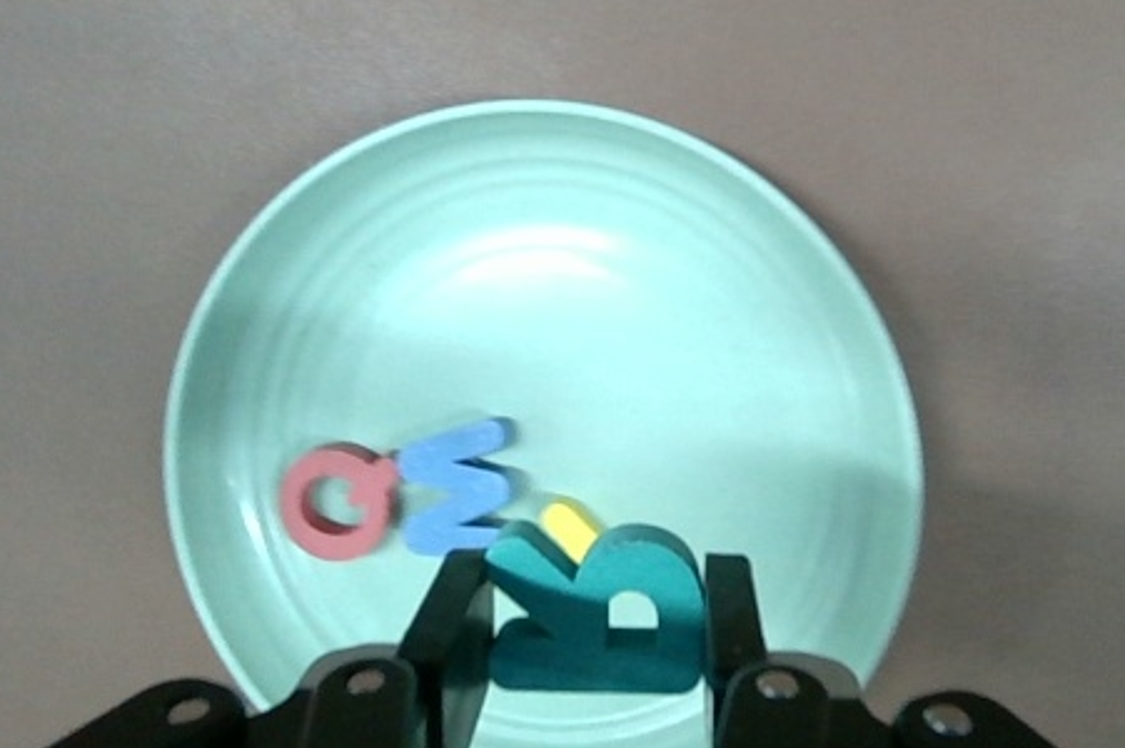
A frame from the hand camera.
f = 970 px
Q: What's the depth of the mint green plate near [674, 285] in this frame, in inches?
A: 10.5 in.
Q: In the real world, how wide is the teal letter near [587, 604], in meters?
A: 0.028 m.
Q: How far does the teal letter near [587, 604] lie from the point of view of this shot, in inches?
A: 5.6 in.
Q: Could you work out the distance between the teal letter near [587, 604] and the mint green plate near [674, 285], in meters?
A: 0.132 m.
